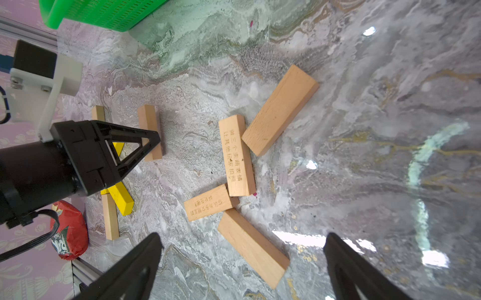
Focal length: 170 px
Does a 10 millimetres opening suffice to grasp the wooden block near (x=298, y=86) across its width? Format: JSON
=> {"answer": false}
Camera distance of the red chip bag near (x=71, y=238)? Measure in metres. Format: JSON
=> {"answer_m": 0.439}
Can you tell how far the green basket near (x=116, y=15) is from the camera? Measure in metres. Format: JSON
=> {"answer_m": 0.244}
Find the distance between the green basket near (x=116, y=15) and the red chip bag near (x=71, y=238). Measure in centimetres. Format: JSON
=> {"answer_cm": 51.5}
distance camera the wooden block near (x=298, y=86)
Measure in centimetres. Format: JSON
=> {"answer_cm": 13.2}
